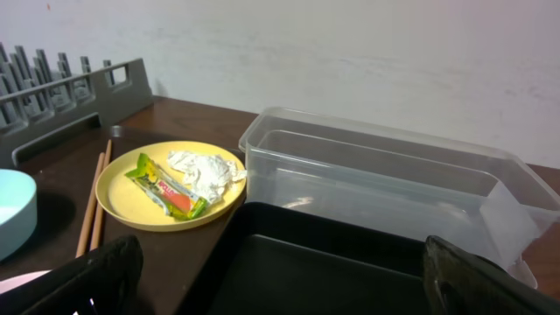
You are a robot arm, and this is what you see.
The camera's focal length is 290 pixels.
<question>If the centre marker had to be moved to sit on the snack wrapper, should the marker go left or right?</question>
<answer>left</answer>
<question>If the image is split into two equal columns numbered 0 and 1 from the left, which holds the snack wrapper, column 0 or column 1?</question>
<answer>column 0</answer>
